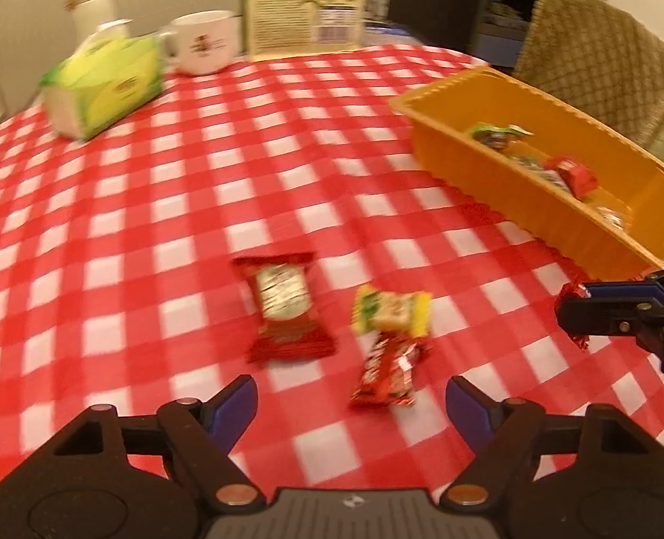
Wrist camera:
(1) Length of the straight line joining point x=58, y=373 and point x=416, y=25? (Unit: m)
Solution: Just about 1.107 m.
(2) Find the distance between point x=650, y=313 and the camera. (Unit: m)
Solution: Roughly 0.126 m.
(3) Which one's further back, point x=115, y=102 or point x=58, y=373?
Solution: Probably point x=115, y=102.
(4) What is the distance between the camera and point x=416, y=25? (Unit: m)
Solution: I'd say 0.919 m.
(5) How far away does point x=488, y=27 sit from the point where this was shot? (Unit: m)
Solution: Its depth is about 2.591 m.
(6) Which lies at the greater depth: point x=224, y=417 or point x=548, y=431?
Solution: I'd go with point x=224, y=417.
